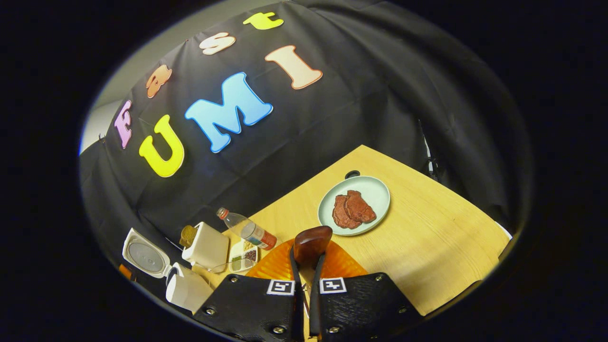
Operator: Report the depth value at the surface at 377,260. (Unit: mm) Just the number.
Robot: 223
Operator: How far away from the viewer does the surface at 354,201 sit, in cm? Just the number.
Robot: 35.0
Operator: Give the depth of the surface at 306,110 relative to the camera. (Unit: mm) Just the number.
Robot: 599
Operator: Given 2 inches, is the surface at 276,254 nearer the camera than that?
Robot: no
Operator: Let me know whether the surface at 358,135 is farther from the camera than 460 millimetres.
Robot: yes
